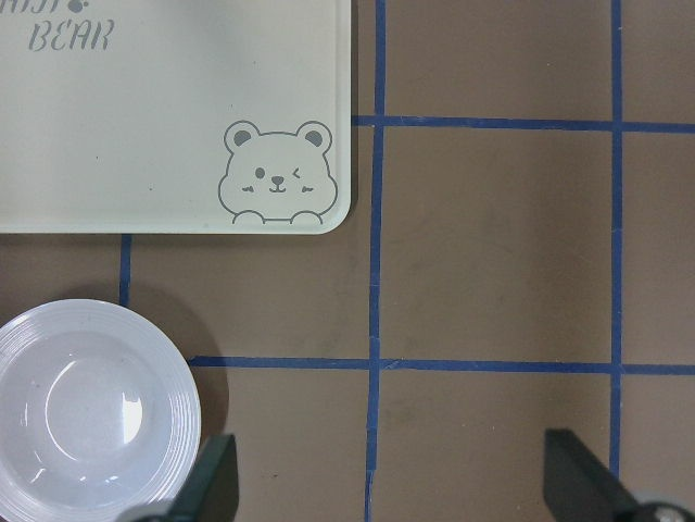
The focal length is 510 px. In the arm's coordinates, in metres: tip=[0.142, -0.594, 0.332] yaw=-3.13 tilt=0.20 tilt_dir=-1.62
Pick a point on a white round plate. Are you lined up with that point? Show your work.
White round plate: at (100, 407)
Where the gripper would land: (359, 349)
Error right in the image ≈ -0.252 m
Error up in the image ≈ -0.050 m
Image right, in the arm's axes = (cos(yaw), sin(yaw)) = (cos(-3.13), sin(-3.13)) = (-1.000, -0.012)
Image up, in the arm's axes = (-sin(yaw), cos(yaw)) = (0.012, -1.000)
Move = error right · image right + error up · image up = -0.252 · (-1.000, -0.012) + (-0.050) · (0.012, -1.000) = (0.251, 0.053) m
Goal = tip + move = (0.142, -0.594) + (0.251, 0.053) = (0.393, -0.541) m
Distance to move = √(0.251² + 0.053²) = 0.257 m
Lined up (within 0.02 m)? 0.257 ≥ 0.02, so no
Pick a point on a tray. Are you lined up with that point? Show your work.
Tray: at (155, 114)
Where the gripper would land: (359, 349)
Error right in the image ≈ -0.196 m
Error up in the image ≈ 0.234 m
Image right, in the arm's axes = (cos(yaw), sin(yaw)) = (cos(-3.13), sin(-3.13)) = (-1.000, -0.012)
Image up, in the arm's axes = (-sin(yaw), cos(yaw)) = (0.012, -1.000)
Move = error right · image right + error up · image up = -0.196 · (-1.000, -0.012) + 0.234 · (0.012, -1.000) = (0.199, -0.232) m
Goal = tip + move = (0.142, -0.594) + (0.199, -0.232) = (0.341, -0.826) m
Distance to move = √(0.199² + (-0.232)²) = 0.306 m
Lined up (within 0.02 m)? 0.306 ≥ 0.02, so no
